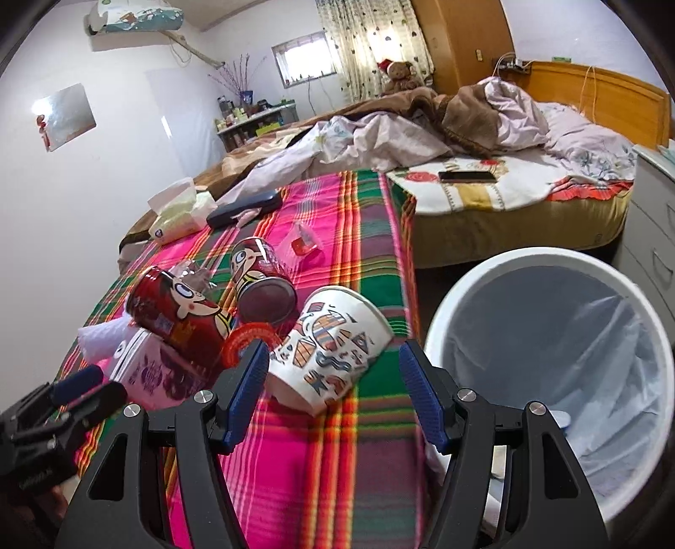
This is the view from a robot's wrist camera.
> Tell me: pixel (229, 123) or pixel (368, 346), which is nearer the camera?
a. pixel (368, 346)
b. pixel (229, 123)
a.
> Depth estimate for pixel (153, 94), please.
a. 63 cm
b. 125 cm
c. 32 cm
b.
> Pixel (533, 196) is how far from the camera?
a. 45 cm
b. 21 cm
a.
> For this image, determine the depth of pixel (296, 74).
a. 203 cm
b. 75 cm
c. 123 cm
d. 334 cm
a.
